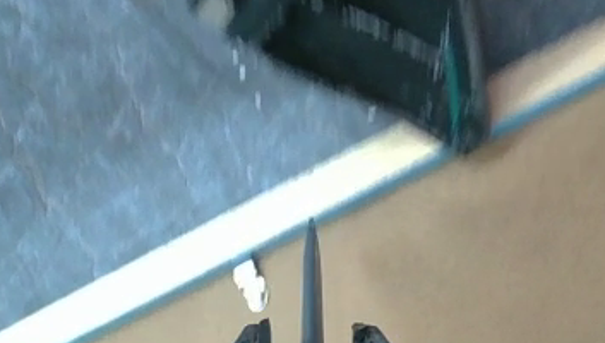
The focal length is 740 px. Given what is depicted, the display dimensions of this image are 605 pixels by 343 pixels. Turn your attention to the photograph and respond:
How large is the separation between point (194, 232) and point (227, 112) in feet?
0.170

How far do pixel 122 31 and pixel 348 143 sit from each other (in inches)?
4.43

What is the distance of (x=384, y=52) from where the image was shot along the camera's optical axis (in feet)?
0.692

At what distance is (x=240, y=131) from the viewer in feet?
0.938

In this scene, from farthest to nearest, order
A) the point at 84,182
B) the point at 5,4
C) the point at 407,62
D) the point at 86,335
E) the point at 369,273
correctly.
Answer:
the point at 5,4, the point at 84,182, the point at 86,335, the point at 369,273, the point at 407,62

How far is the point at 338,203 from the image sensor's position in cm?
25.0

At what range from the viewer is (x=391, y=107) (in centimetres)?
22.3

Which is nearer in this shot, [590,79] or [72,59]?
[590,79]

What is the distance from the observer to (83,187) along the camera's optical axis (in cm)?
30.4

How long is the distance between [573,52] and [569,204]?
0.048 metres

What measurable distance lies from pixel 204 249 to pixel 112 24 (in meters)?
0.114

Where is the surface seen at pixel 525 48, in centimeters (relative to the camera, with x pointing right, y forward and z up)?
(7.6, 25.6, 4.1)

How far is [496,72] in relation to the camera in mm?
257

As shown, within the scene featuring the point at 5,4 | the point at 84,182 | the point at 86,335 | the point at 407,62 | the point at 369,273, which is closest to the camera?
the point at 407,62

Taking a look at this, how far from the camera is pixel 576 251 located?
0.735ft

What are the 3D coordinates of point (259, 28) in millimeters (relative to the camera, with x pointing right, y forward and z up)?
(-11, 195, 36)

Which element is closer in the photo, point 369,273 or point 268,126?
point 369,273

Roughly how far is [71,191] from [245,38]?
0.462 feet

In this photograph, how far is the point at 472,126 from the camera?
0.740 feet

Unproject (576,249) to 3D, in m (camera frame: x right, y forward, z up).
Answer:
(0.085, 0.224, -0.024)

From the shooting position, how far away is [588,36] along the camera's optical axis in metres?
0.233

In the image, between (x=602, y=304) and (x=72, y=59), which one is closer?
(x=602, y=304)

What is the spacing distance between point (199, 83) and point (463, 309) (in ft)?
0.449
